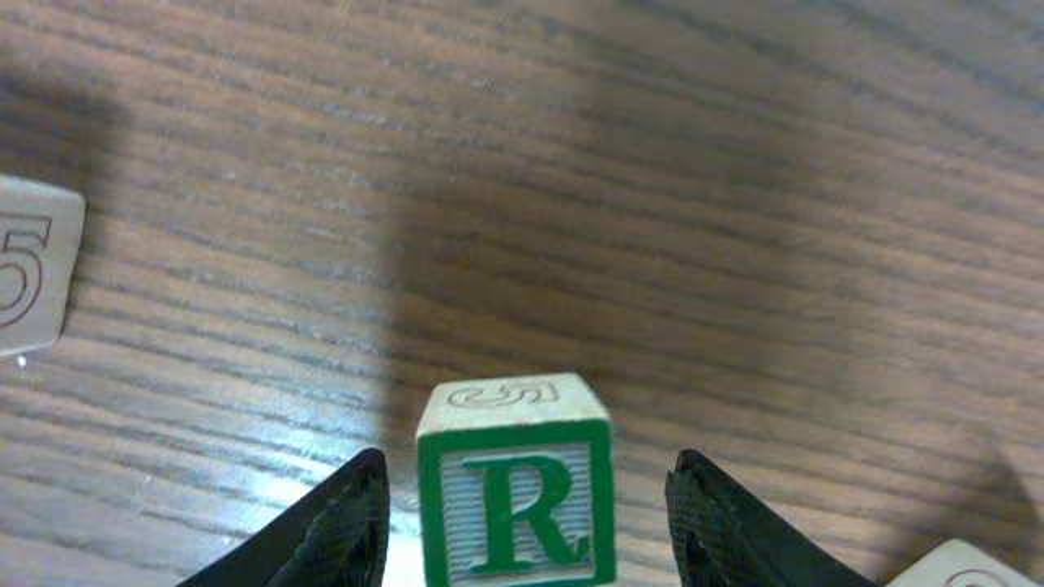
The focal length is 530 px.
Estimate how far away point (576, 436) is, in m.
0.079
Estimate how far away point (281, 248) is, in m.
0.105
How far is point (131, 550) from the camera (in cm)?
10.6
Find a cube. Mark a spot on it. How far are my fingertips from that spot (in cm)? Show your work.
Where the fingertips would meet: at (520, 481), depth ≈ 9.5 cm
Cube: at (513, 432), depth ≈ 7.8 cm
Forward = object depth − fingertip depth = 7.8 − 9.5 = -1.7 cm
Right of the fingertips ≈ -0.1 cm
Down from the fingertips ≈ -1.3 cm
Total distance = √(forward² + right² + down²) = √((-1.7)² + (-0.1)² + (-1.3)²) = 2.1 cm
